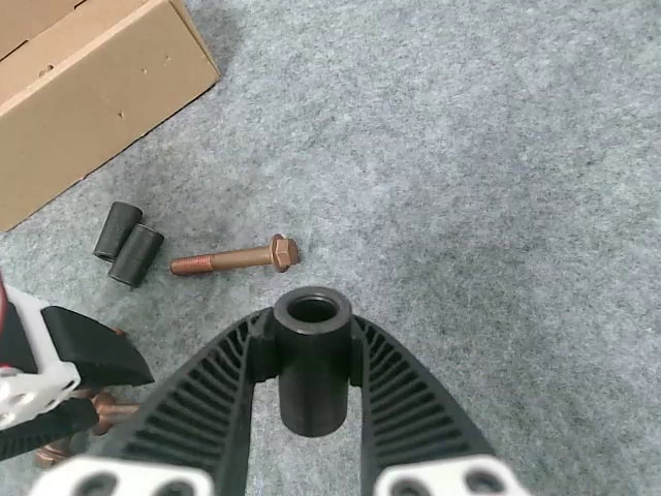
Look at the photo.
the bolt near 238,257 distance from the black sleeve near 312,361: 14.7 cm
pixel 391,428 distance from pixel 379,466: 1.0 cm
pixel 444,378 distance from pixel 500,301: 4.5 cm
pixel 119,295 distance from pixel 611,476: 26.2 cm
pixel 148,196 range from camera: 30.2 cm
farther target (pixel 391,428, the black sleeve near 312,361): The black sleeve near 312,361
